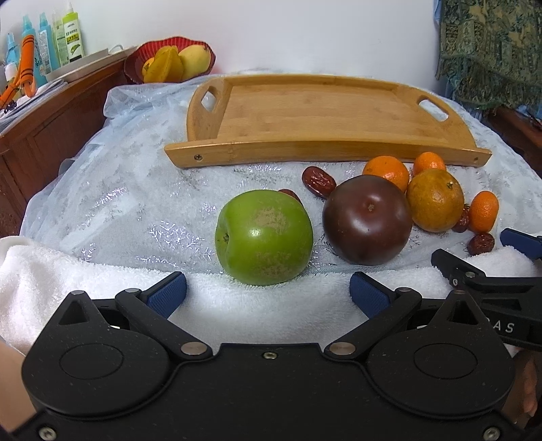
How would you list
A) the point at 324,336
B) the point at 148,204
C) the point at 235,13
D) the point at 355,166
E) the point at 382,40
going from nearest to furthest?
the point at 324,336 < the point at 148,204 < the point at 355,166 < the point at 235,13 < the point at 382,40

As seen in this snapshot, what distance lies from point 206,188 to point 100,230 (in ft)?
0.348

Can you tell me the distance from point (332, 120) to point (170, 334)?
293 millimetres

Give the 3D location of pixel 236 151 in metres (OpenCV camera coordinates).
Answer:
(-0.030, -0.056, 0.223)

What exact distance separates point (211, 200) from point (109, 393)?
17.8 cm

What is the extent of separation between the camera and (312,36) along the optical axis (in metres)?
0.581

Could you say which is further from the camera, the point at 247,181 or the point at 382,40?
the point at 382,40

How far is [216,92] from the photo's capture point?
0.342 metres

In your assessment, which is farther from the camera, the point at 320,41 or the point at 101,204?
the point at 320,41

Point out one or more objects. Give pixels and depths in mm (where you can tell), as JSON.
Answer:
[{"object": "green apple", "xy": [265, 235], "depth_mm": 126}, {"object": "empty bamboo tray", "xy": [322, 115], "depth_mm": 303}, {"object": "white towel", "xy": [50, 282]}, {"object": "dark purple fruit", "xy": [368, 218], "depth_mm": 148}, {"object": "wooden cabinet", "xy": [50, 125]}]

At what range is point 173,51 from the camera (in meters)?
0.395

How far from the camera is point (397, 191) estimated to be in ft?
0.515

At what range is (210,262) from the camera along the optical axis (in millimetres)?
167

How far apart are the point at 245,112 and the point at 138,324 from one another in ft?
0.968

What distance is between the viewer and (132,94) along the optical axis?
0.380 meters

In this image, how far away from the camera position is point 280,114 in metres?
0.306

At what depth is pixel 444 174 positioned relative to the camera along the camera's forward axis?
165mm

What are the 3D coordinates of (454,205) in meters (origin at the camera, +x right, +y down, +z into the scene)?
(0.141, -0.007, 0.156)
